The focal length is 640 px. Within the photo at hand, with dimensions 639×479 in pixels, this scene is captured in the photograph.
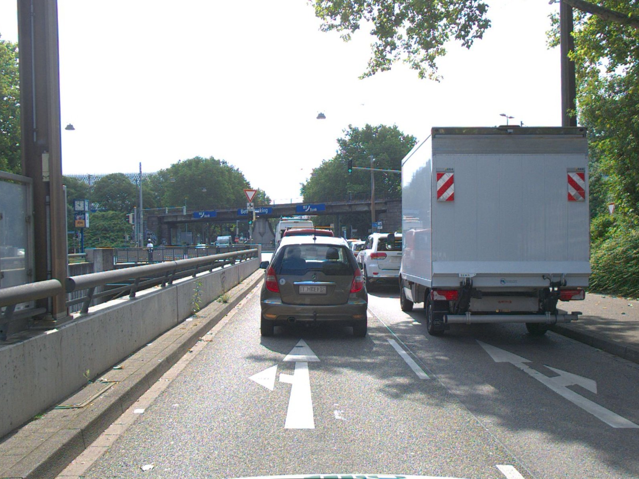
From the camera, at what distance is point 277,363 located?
8042 mm

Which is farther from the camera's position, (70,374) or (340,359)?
(340,359)

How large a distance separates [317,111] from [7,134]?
2740cm

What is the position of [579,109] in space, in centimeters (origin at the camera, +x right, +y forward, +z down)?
(739, 1831, -352)

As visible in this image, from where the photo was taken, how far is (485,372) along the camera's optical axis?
773 cm

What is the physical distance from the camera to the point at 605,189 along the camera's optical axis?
62.6ft

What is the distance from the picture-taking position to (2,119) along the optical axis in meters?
41.9

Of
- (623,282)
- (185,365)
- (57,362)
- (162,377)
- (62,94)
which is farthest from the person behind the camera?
(623,282)

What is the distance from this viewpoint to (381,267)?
63.6 ft

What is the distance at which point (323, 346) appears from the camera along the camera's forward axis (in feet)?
30.7

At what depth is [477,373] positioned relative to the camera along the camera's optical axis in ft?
24.9

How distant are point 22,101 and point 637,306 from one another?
45724 millimetres

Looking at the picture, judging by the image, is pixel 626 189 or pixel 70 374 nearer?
pixel 70 374

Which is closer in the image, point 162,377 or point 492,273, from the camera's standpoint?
point 162,377

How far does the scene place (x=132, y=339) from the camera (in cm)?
788

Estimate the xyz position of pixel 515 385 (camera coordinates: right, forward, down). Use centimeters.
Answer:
(215, 707, 153)

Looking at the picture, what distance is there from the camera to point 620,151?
18805 mm

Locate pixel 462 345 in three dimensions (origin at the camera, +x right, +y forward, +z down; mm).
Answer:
(2131, 9633, 1516)

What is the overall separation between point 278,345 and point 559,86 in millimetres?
13352

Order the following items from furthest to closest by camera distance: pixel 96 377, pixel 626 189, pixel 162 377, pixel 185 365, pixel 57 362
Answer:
pixel 626 189 > pixel 185 365 > pixel 162 377 > pixel 96 377 > pixel 57 362

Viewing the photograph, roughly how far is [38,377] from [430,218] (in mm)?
6416

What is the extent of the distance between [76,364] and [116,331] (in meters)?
1.34

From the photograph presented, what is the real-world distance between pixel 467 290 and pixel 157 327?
459cm
